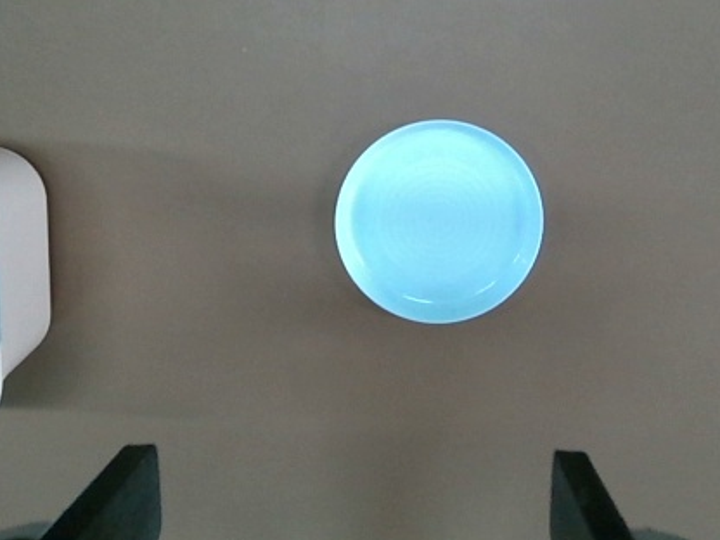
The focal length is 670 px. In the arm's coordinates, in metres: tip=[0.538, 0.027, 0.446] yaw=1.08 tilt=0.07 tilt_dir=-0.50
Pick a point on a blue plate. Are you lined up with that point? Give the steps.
Blue plate: at (438, 206)
Spot straight below the gripper: (388, 196)
Offset right in the image ~ 0.044 m
Offset up in the image ~ -0.010 m
Image right, in the arm's axes = (cos(yaw), sin(yaw)) = (cos(1.08), sin(1.08)) = (0.471, 0.882)
Image up, in the arm's axes = (-sin(yaw), cos(yaw)) = (-0.882, 0.471)
Move = offset right * image right + offset up * image up = 0.044 * (0.471, 0.882) + (-0.010) * (-0.882, 0.471) = (0.030, 0.034) m
New position = tip + move = (0.538, 0.027) + (0.030, 0.034) = (0.568, 0.061) m
Distance to move = sqrt(0.030**2 + 0.034**2) = 0.045 m
Lined up (within 0.02 m)? 0.045 >= 0.02, so no
